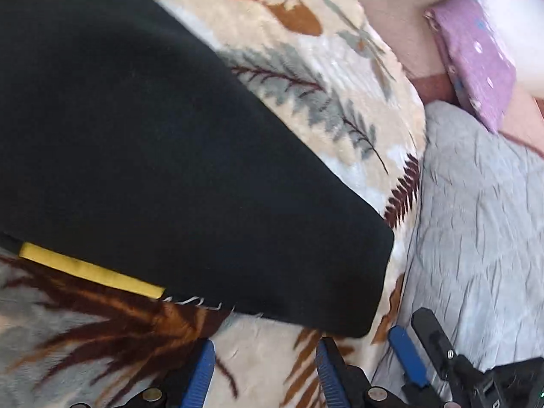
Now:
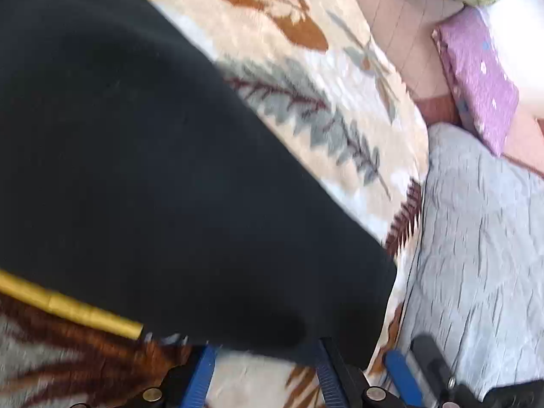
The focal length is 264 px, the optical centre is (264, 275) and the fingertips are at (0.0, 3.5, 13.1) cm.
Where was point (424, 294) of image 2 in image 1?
[424, 265]
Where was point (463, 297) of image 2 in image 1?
[461, 268]
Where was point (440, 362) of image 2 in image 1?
[440, 335]
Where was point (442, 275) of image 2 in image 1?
[441, 246]
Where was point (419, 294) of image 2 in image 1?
[419, 265]
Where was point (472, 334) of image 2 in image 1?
[471, 304]
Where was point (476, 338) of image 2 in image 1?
[475, 308]
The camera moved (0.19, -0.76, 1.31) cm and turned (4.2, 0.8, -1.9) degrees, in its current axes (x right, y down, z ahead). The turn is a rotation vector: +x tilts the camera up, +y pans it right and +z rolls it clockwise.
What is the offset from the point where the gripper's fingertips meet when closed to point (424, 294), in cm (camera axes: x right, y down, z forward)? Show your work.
Match in image 1: (424, 265)
Lens distortion: too large to triangulate
Depth ~ 28.3 cm
Right of the camera ~ 19.9 cm
Down from the camera ~ 2.4 cm
Offset = (right, down, depth) - fingertips = (19.9, 2.4, 28.3) - (0.0, 3.5, 13.1) = (19.9, -1.1, 15.2) cm
Would the fingertips close on that exact spot? no
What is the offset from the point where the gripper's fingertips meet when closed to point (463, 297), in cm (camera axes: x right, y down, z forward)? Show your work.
Match in image 1: (461, 268)
Lens distortion: too large to triangulate
Depth ~ 24.8 cm
Right of the camera ~ 23.7 cm
Down from the camera ~ 2.7 cm
Offset = (right, down, depth) - fingertips = (23.7, 2.7, 24.8) - (0.0, 3.5, 13.1) = (23.7, -0.8, 11.7) cm
Would the fingertips close on that exact spot? no
